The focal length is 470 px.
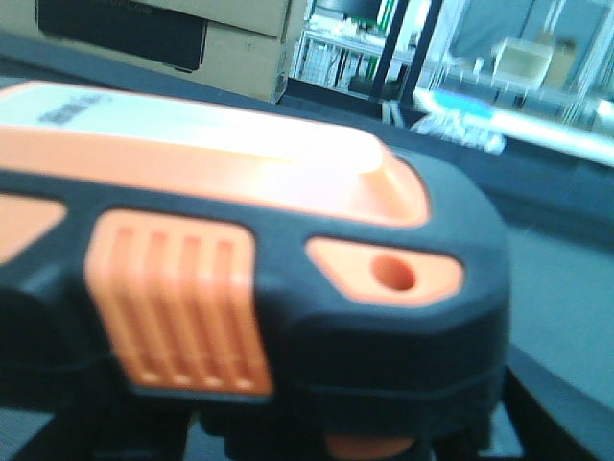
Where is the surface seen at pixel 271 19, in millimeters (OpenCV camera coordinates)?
(-51, -272, 664)

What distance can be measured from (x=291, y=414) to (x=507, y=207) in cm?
69.7

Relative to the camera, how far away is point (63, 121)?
0.251 ft

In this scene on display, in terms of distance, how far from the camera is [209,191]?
0.213 feet

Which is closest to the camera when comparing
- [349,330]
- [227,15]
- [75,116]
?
[349,330]

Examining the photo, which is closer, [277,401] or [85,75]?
[277,401]

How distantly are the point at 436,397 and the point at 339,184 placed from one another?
0.03 meters

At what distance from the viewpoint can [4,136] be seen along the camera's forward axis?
0.227ft

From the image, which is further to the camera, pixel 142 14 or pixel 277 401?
pixel 142 14

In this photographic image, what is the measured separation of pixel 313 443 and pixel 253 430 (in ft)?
0.04

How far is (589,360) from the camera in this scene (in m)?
0.43

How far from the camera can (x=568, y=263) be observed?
0.62m

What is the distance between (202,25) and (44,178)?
678mm

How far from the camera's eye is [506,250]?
65 millimetres

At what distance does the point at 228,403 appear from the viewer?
0.211ft

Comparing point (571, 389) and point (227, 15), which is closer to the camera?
point (571, 389)

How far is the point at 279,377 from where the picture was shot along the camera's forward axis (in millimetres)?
61

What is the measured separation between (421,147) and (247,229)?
2.117 feet

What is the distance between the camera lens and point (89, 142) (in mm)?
71

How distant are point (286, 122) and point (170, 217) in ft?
0.14

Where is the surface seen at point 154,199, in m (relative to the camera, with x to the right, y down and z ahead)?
(-0.020, -0.002, 0.062)

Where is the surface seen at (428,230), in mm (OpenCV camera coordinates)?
(17, 2, 65)

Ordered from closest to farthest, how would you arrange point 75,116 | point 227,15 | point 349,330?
point 349,330
point 75,116
point 227,15
